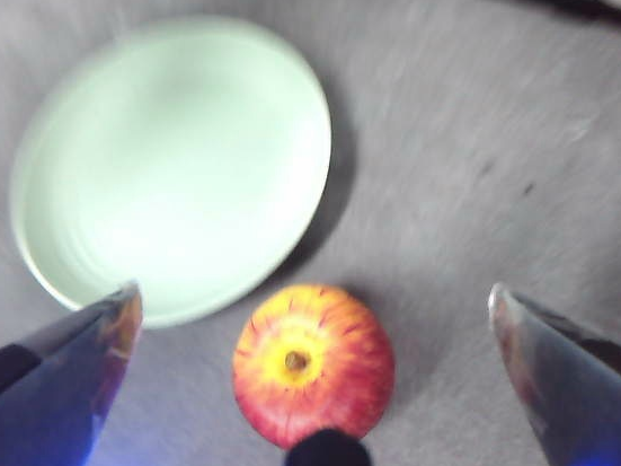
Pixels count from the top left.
> Say whether I should move up or down, in my camera's view, to point at the apple seen at <312, 354>.
down
> Lateral offset, tool tip to the green plate seen at <169, 173>? (in centimetres) No need to be exact.
10 centimeters left
> How much farther forward along the approach axis is the green plate seen at <169, 173> than the fingertips? (in centimetres) No need to be exact.
19 centimeters
> What forward advance puts the fingertips level with the apple seen at <312, 354>? (in centimetres) No need to be exact.
5 centimeters
